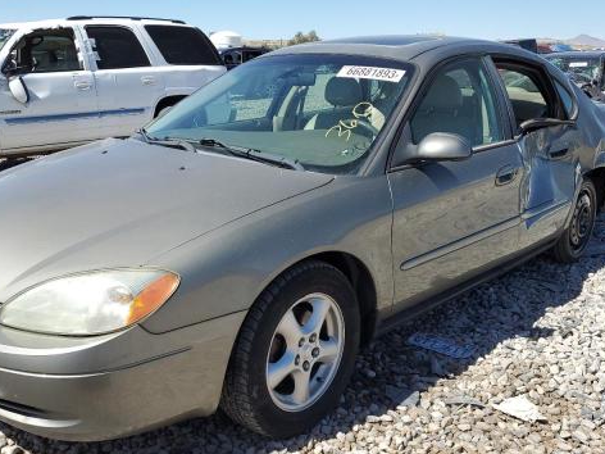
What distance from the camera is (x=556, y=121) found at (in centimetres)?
434

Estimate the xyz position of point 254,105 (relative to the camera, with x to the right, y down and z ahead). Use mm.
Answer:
(-276, -694, 3709)

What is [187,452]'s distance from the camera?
2653mm

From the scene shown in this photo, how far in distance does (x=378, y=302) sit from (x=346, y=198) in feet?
1.76

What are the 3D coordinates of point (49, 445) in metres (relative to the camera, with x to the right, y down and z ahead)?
(-1.05, 0.90, 2.64)

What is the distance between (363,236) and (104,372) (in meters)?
1.25

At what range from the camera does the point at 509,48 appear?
421 cm

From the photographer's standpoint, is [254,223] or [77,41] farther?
[77,41]

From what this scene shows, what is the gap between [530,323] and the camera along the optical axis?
400 centimetres

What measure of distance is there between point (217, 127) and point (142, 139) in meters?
0.44

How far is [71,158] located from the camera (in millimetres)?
3358

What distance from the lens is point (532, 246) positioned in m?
4.23

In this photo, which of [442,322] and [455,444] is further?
[442,322]

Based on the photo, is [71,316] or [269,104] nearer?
[71,316]

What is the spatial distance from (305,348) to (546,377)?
4.68ft

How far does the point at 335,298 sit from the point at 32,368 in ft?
4.07

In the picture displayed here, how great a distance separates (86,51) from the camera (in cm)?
761

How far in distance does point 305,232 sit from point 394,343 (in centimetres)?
133

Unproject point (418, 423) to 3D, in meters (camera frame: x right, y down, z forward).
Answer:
(0.51, 0.87, 2.90)

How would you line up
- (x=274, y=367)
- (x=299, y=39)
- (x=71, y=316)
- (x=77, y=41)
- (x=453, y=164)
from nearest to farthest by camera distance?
(x=71, y=316) < (x=274, y=367) < (x=453, y=164) < (x=77, y=41) < (x=299, y=39)

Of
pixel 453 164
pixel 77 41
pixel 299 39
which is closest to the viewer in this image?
pixel 453 164

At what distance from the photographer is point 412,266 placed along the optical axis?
3.14 m

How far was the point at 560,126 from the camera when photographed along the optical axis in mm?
4402
